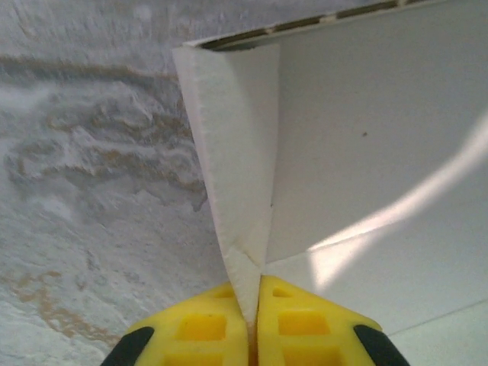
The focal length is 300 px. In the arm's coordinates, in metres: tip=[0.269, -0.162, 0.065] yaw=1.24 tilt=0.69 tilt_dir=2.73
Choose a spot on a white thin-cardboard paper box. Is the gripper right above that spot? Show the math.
White thin-cardboard paper box: at (339, 123)
Going straight down, the gripper lands at: (245, 282)
Error right in the image: about 0.046 m
Error up in the image: about 0.076 m
Image right, in the arm's axes = (cos(yaw), sin(yaw)) = (cos(1.24), sin(1.24)) = (0.325, 0.946)
Image up, in the arm's axes = (-sin(yaw), cos(yaw)) = (-0.946, 0.325)
Move = error right * image right + error up * image up = 0.046 * (0.325, 0.946) + 0.076 * (-0.946, 0.325) = (-0.057, 0.068) m
New position = tip + move = (0.269, -0.162) + (-0.057, 0.068) = (0.212, -0.094) m
Length of the move = sqrt((-0.057)^2 + 0.068^2) = 0.089 m
Lined up (within 0.02 m)? 0.089 >= 0.02, so no
